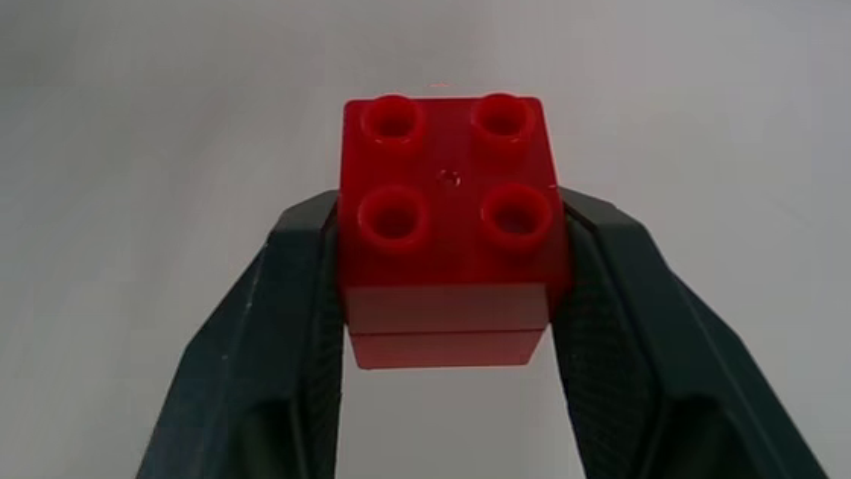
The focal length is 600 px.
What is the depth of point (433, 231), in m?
0.080
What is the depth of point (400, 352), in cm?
9.5
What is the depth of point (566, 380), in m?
0.080
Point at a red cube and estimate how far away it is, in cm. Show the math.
Pixel: (455, 266)
Opposite edges: (340, 233), (563, 227)
Size in pixels = √((563 - 340)² + (233 - 227)²) = 223 px
True size ≈ 3.0 cm
Distance = focal length · true size / size in pixels = 600 · 3.0 / 223 = 8.1 cm
